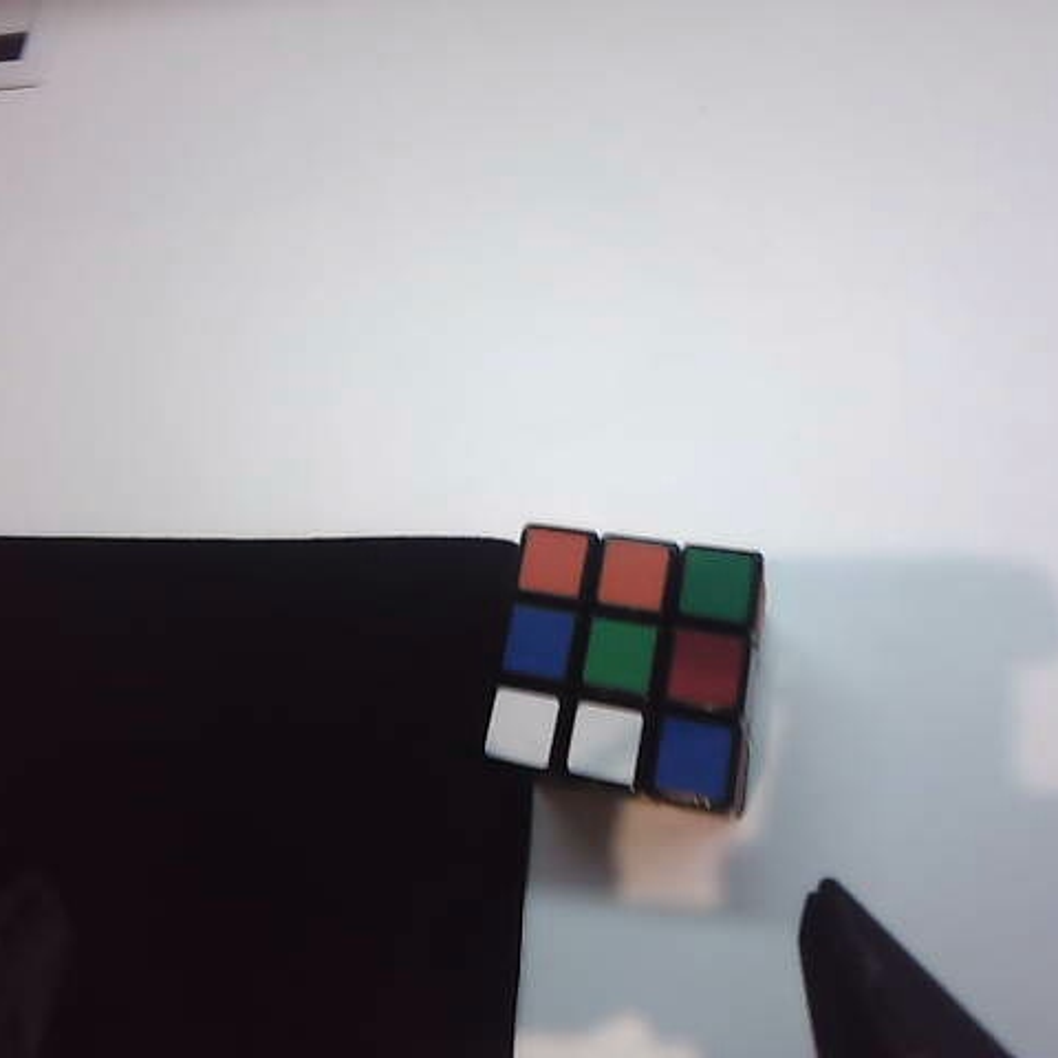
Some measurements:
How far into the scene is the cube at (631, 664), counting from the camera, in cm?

about 22.7 centimetres

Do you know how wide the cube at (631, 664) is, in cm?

about 5.6 centimetres

